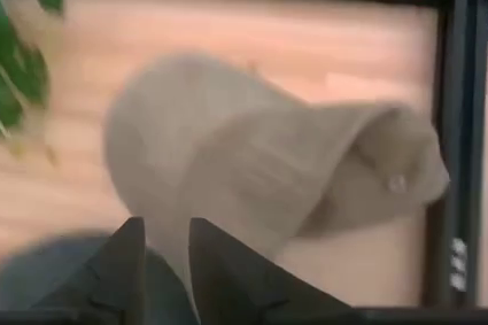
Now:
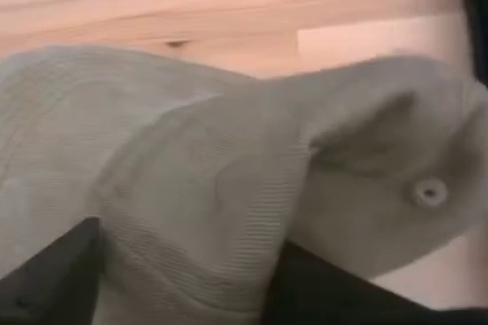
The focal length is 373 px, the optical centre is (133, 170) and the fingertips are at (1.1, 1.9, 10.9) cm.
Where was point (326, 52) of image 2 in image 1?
[342, 88]
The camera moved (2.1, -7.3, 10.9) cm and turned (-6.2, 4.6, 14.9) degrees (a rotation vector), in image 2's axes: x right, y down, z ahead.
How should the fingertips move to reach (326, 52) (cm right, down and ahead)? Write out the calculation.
Same point in image 1: (342, 88)
Lens distortion: small
Without the rotation = (342, 88) rotated by (6.2, -4.6, -14.9) degrees = (279, 1)
Parallax in y = 1 - 52 = -51 px
Pixels from centre = 1 - 170 = -169 px
Depth = (focal length * move down - pixels from centre * move ahead) / parallax = (373 * (-7.3) - (-169) * 10.9) / (-51) = (-2722.9 - (-1842.1)) / (-51) = -880.8 / (-51) = 17.3 cm
Right of the camera = (x - centre x) * depth / focal length = (326 - 133) * 17.3 / 373 = 9.0 cm
Down from the camera = (y - centre y) * depth / focal length = (52 - 170) * 17.3 / 373 = -5.5 cm
Offset = (right, down, depth) - fingertips = (9.0, -5.5, 17.3) - (1.1, 1.9, 10.9) = (7.9, -7.4, 6.4) cm
If I closed now, would that point be between the fingertips? no
